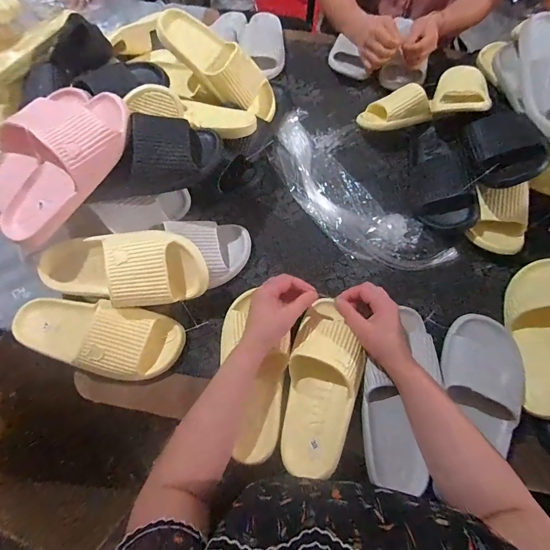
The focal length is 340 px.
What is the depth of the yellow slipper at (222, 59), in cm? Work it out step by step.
Opposite edges: (164, 11), (272, 118)
True size across the view ≈ 29.3 cm
Apparent size = √((272 - 164)² + (118 - 11)²) = 152 px
Depth = focal length · true size / apparent size = 340 · 29.3 / 152 = 65.5 cm
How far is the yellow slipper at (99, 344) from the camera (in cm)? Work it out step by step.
Opposite edges: (15, 315), (180, 355)
True size across the view ≈ 25.4 cm
Apparent size = √((180 - 15)² + (355 - 315)²) = 170 px
Depth = focal length · true size / apparent size = 340 · 25.4 / 170 = 50.8 cm
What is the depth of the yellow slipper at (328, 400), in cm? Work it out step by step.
Opposite edges: (333, 299), (292, 475)
True size across the view ≈ 25.7 cm
Apparent size = √((333 - 292)² + (475 - 299)²) = 181 px
Depth = focal length · true size / apparent size = 340 · 25.7 / 181 = 48.3 cm
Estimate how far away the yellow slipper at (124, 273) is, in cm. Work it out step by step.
Opposite edges: (42, 281), (205, 261)
True size across the view ≈ 24.8 cm
Apparent size = √((205 - 42)² + (281 - 261)²) = 164 px
Depth = focal length · true size / apparent size = 340 · 24.8 / 164 = 51.4 cm
